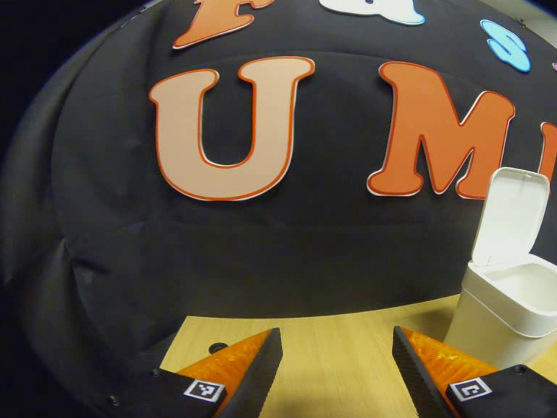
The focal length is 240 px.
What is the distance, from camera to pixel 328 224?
1.524 feet

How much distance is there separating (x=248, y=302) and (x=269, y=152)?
0.414m

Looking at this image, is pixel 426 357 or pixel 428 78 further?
pixel 428 78

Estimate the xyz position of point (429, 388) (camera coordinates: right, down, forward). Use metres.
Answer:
(0.056, 0.083, 0.051)

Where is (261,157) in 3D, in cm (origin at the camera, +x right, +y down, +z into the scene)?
(-3.3, -10.7, 41.5)

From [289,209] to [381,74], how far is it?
0.350 meters

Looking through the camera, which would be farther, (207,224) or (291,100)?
(207,224)

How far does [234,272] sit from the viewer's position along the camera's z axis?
0.516 metres

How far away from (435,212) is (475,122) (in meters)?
0.265

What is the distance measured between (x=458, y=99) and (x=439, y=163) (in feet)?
0.585

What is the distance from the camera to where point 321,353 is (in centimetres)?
45.5

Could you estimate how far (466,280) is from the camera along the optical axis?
264mm

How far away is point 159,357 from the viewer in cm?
48.7

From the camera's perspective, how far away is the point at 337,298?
21.14 inches

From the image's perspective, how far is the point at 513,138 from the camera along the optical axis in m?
0.323

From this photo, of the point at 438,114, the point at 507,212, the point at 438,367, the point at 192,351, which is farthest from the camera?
the point at 192,351

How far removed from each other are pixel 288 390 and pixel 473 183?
0.686 m

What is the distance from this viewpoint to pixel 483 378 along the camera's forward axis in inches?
1.48

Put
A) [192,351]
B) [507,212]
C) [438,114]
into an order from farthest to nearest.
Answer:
1. [192,351]
2. [438,114]
3. [507,212]

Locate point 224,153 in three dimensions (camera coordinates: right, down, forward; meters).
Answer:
(-0.104, -0.117, 0.416)

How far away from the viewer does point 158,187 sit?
1.486ft

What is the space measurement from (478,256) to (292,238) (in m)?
0.370

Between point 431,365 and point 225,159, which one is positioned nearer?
point 431,365
